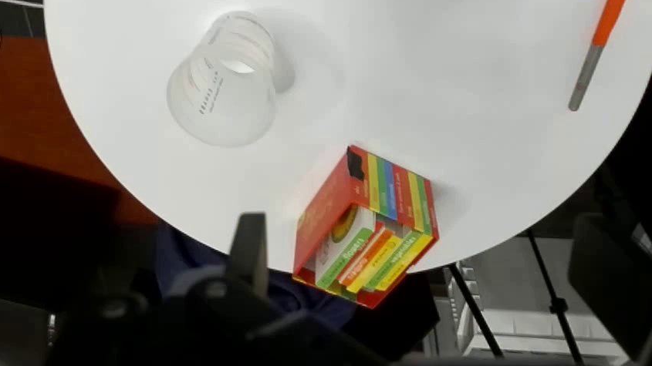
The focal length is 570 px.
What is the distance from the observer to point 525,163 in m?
0.649

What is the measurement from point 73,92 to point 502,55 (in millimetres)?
455

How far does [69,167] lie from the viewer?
175.6cm

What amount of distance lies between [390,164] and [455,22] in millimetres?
175

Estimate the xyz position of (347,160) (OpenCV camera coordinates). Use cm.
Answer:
(2.3, -2.4, 61.0)

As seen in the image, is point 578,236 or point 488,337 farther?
point 488,337

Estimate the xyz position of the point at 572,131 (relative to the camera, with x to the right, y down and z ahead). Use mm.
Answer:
(265, -56, 618)

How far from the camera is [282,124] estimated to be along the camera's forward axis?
0.627 metres

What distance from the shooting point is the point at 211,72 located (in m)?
0.517

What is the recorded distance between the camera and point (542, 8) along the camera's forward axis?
52.9 centimetres

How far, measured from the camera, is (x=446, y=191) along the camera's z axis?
0.680 metres

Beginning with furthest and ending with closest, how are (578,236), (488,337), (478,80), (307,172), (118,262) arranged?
1. (118,262)
2. (488,337)
3. (307,172)
4. (478,80)
5. (578,236)

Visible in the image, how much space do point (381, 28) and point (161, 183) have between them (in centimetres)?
33.1

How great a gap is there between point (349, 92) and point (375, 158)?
86 millimetres

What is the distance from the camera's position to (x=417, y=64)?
1.871 feet

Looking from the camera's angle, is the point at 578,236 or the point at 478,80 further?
the point at 478,80

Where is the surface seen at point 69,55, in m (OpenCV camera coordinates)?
(-0.268, -0.134, 0.583)

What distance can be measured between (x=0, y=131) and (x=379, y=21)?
1.536 metres

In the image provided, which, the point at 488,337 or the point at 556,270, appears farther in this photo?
the point at 556,270

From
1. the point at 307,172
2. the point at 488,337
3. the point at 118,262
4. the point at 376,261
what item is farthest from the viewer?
the point at 118,262

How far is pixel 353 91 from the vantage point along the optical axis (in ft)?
1.948

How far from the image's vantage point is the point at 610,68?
0.567 m

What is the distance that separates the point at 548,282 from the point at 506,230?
893 millimetres
